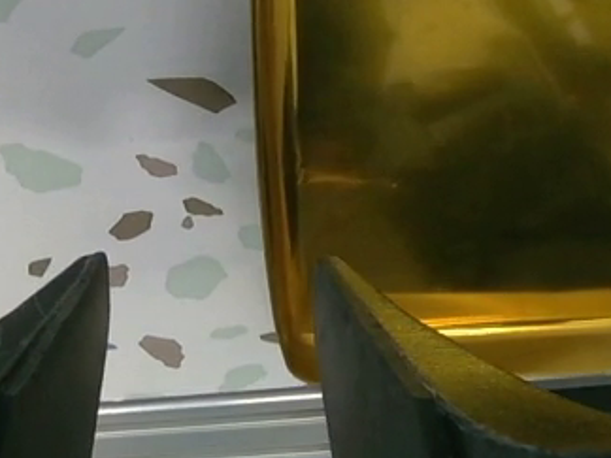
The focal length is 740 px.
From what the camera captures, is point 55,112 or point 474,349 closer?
point 55,112

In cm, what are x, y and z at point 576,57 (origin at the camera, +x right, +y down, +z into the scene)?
(5.4, -3.5, 15.3)

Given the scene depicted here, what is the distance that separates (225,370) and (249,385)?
0.52 inches

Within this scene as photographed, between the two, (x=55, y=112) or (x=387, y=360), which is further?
(x=55, y=112)

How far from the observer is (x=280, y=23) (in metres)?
0.140

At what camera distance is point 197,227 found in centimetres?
18.8

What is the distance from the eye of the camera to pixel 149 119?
15.9 centimetres

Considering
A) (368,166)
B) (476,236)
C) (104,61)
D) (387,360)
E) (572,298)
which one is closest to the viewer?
(387,360)

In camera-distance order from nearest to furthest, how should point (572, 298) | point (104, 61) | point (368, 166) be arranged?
point (104, 61) < point (368, 166) < point (572, 298)

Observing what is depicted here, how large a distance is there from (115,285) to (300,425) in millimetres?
105

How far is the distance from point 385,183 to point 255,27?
5.4 centimetres

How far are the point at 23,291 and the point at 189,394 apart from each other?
0.076m

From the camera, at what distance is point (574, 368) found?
9.21 inches

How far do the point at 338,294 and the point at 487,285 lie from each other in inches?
3.94

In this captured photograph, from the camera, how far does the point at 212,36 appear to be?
14.4 centimetres

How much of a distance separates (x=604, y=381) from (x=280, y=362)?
11.2 centimetres

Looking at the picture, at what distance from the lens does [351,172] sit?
17.4cm

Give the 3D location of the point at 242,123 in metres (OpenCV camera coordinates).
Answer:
(-0.014, -0.023, 0.163)

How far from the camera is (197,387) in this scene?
253mm

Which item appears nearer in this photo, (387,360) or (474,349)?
(387,360)

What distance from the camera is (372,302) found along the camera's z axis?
0.119 meters

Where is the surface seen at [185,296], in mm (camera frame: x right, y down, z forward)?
(-35, 19, 212)

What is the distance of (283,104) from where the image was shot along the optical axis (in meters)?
0.154
